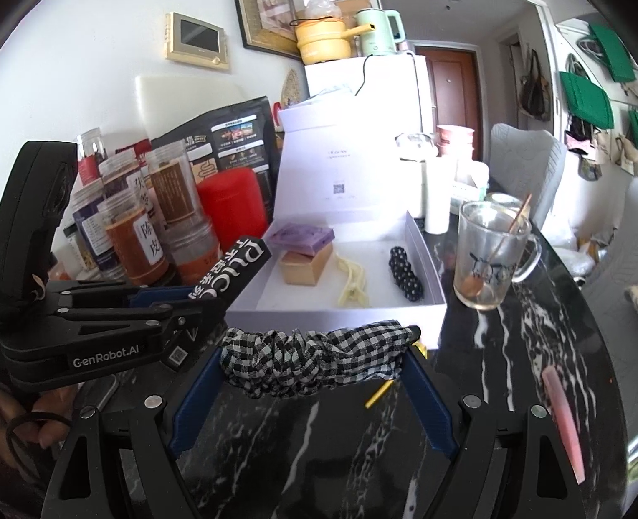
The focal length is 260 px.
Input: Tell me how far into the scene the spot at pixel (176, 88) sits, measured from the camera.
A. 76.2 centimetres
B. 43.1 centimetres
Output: B.
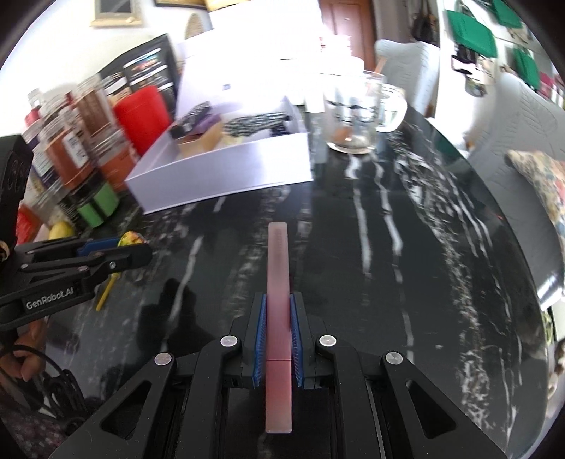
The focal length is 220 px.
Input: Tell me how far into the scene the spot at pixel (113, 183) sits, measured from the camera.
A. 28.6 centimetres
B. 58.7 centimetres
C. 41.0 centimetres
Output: A.
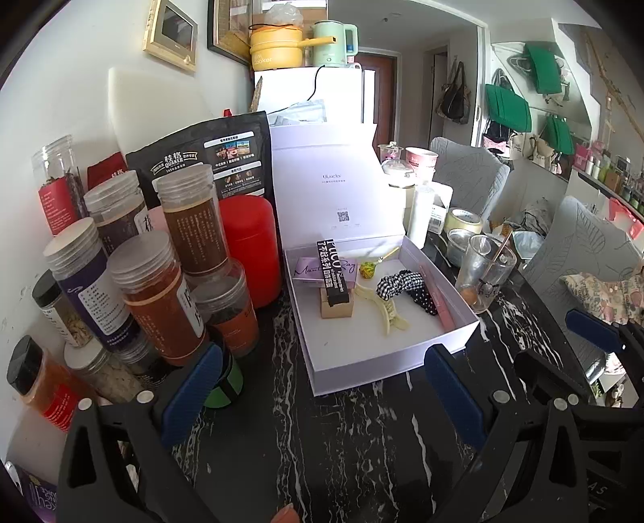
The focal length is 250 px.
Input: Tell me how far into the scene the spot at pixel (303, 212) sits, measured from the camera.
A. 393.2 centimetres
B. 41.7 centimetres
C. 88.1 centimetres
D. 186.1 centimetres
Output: B.
